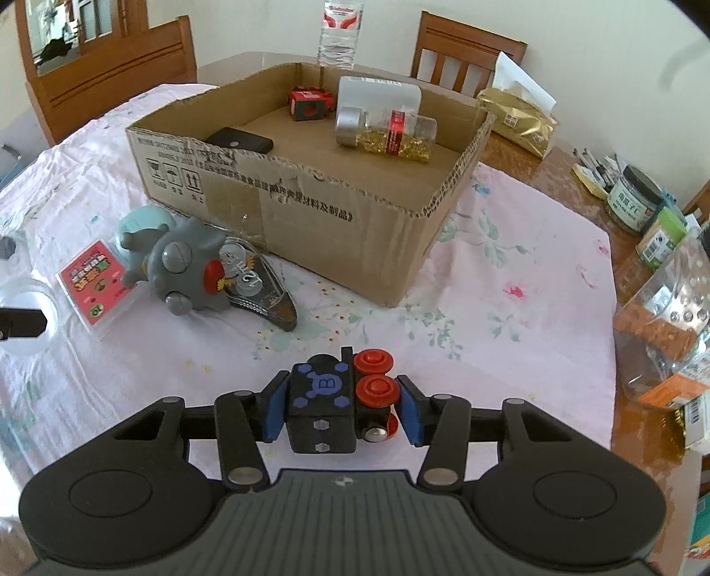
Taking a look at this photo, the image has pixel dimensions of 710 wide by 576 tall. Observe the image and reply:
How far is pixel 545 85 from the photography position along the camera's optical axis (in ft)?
2.699

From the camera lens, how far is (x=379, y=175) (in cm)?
27.6

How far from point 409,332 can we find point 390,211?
83mm

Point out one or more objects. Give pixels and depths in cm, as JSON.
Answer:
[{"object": "pink floral cloth", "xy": [488, 310], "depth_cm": 21.8}, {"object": "open cardboard box", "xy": [337, 221], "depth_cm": 17.0}, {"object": "gold pouch", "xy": [524, 119], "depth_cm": 37.1}, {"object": "tape dispenser", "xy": [262, 288], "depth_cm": 19.9}, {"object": "red-black toy", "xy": [308, 103], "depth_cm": 31.7}, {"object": "red card pack", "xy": [95, 278], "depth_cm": 19.1}]

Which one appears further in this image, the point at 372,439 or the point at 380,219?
the point at 380,219

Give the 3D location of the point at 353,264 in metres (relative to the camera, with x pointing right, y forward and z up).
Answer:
(0.005, 0.188, 0.023)

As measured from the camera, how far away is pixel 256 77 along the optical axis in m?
0.293

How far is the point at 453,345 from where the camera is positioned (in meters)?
0.199

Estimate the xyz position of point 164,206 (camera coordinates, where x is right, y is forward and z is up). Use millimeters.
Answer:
(-159, 252, 87)

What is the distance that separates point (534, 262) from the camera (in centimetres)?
25.4

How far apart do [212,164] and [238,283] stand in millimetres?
78

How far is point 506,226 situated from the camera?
0.912ft

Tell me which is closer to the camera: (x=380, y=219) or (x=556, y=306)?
(x=380, y=219)

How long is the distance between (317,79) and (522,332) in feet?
1.184

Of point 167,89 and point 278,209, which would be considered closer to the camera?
point 278,209

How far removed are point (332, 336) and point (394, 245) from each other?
67 mm

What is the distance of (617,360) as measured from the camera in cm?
20.1

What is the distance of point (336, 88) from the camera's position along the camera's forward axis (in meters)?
0.339
